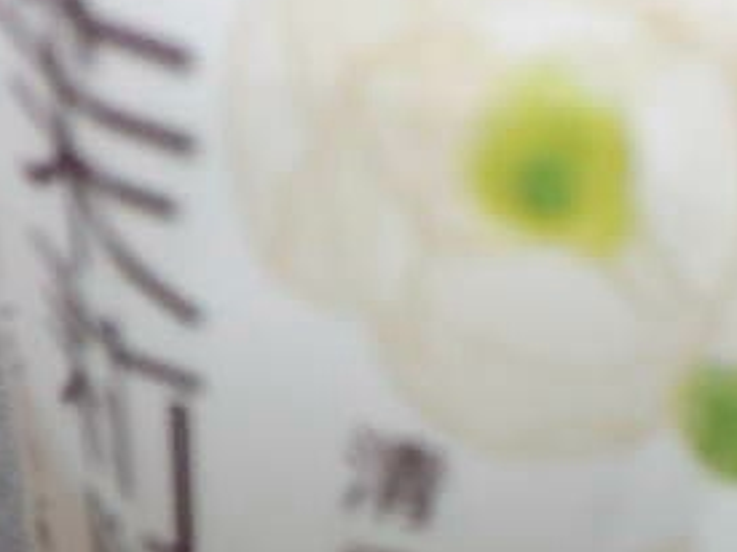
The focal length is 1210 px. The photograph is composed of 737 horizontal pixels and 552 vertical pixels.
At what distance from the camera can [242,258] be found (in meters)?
0.049

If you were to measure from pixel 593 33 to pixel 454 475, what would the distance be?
0.064 feet

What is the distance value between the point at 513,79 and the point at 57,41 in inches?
0.70

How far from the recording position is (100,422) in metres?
0.059

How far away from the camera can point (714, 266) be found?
48 mm

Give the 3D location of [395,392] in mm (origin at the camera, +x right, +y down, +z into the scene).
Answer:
(1, 5, 51)

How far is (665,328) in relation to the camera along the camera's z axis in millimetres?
49

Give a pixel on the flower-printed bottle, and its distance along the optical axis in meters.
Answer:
(475, 416), 0.050 meters

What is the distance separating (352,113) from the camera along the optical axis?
46mm

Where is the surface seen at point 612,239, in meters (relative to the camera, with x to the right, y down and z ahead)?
(0.009, -0.001, 0.047)

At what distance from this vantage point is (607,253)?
47 mm

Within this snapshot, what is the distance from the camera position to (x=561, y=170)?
1.81 inches

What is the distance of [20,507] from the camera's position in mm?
226

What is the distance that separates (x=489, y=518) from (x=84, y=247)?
0.069ft
